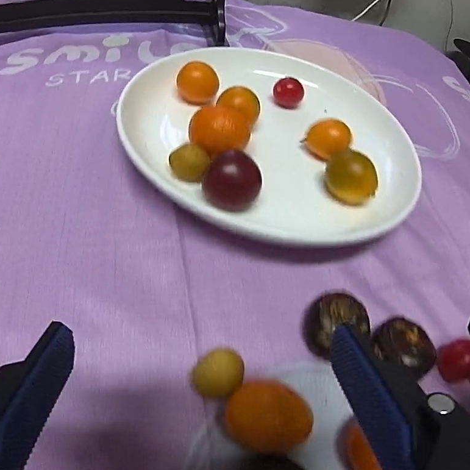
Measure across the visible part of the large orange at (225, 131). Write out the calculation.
True span ≈ 4.5 cm
Endpoints: (189, 127), (250, 135)
Span in the image = √((250 - 189)² + (135 - 127)²) = 62 px
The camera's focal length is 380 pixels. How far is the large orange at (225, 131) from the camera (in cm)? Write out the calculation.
Depth = focal length · true span / span in the image = 380 · 4.5 / 62 = 27.6 cm
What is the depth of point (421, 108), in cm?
38.8
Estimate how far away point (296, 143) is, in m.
0.317
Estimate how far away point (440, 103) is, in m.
0.403
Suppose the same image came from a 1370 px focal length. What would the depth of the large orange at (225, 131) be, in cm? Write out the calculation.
Depth = focal length · true span / span in the image = 1370 · 4.5 / 62 = 99.4 cm
